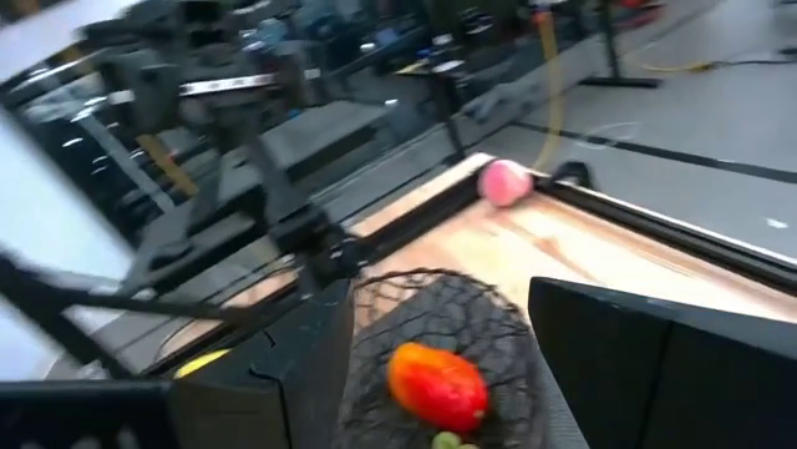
depth from camera for the pink ball
I need it in centimetres. Leave out the unit. 66.1
The pink ball — how wide is it in reality? I need it in centimetres. Leave out the unit. 7.6
